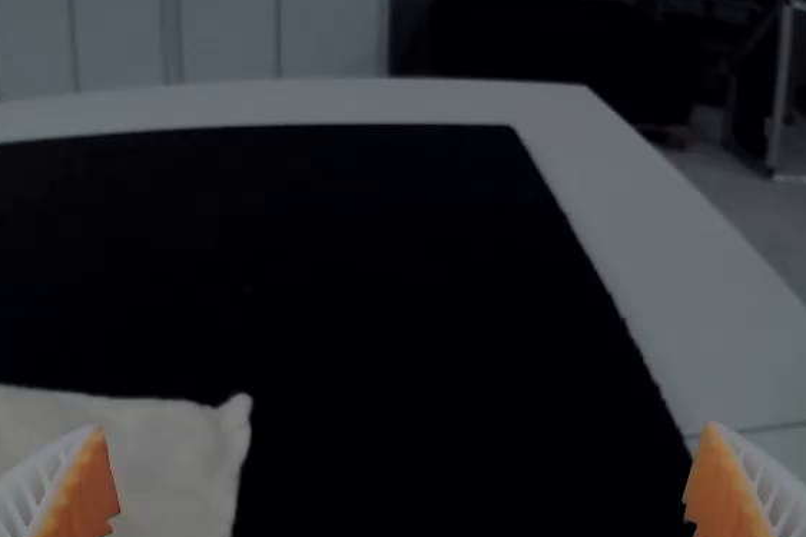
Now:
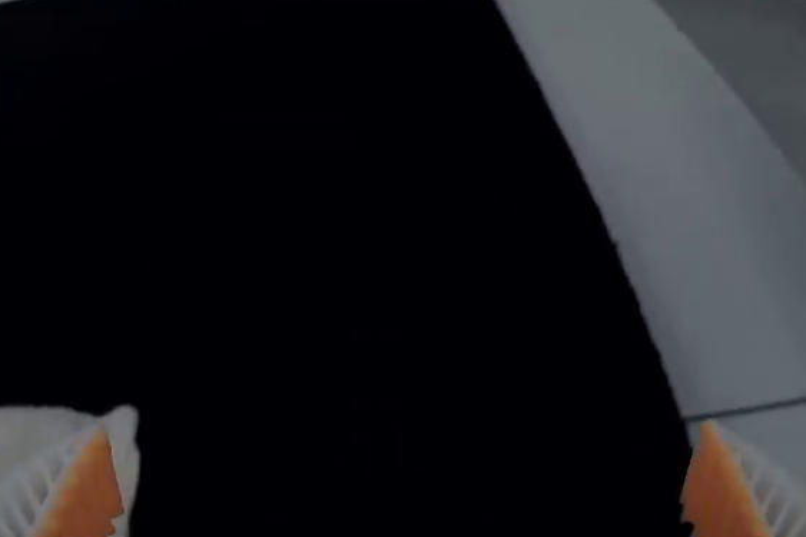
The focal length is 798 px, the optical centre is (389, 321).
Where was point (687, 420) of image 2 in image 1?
[685, 436]
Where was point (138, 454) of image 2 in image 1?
[249, 431]
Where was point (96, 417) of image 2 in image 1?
[214, 407]
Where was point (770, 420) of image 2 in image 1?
[754, 434]
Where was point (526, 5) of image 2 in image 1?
[555, 165]
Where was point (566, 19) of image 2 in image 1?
[588, 175]
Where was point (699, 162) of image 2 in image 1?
[695, 271]
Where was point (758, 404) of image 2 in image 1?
[742, 424]
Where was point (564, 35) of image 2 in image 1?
[587, 187]
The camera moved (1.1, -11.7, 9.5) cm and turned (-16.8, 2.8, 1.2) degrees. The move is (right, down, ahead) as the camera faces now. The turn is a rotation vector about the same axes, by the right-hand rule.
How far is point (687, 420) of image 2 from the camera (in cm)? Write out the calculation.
Same point in image 1: (685, 436)
Lens distortion: too large to triangulate
Depth ≈ 35.6 cm
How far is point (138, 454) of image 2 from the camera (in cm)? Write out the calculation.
Same point in image 1: (249, 431)
Lens distortion: too large to triangulate
Depth ≈ 31.2 cm
